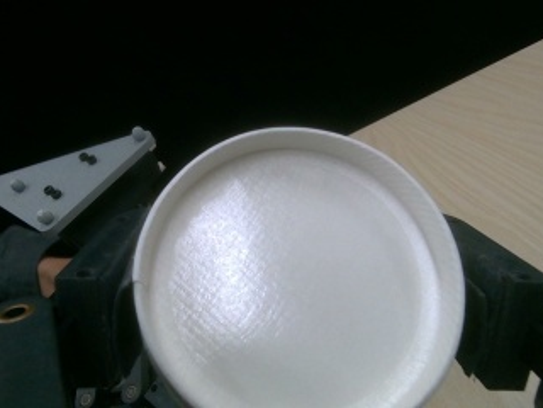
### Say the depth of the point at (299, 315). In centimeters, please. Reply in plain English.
Measured from the camera, the point at (299, 315) is 7.3 cm away.

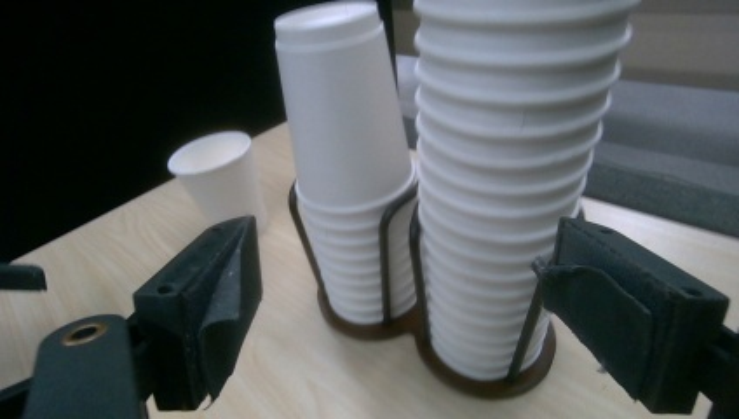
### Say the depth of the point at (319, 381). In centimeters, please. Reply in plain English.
Measured from the camera, the point at (319, 381) is 29.8 cm away.

